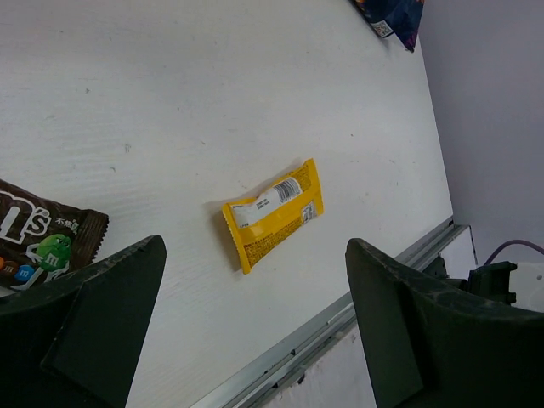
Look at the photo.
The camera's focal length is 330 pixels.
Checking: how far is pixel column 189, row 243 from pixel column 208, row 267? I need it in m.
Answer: 0.027 meters or so.
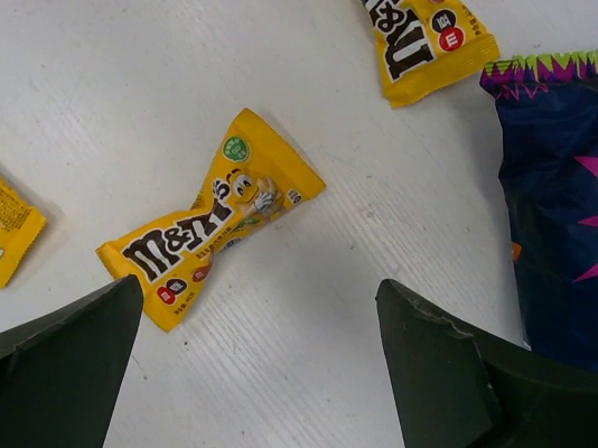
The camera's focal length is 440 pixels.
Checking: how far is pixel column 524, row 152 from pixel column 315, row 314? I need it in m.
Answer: 0.144 meters or so.
